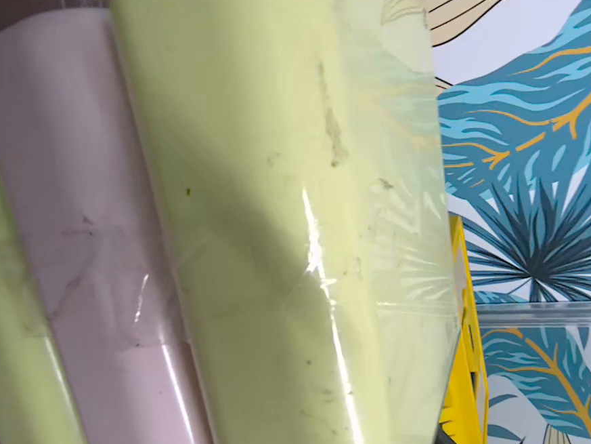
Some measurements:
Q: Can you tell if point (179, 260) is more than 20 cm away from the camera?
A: No
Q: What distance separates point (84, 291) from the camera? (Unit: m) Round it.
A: I'd estimate 0.17 m.
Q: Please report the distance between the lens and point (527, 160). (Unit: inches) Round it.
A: Depth: 25 in.
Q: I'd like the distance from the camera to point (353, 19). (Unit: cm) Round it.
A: That's 14 cm.
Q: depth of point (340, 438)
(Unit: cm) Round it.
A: It's 14 cm away.
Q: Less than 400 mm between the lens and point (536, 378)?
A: No
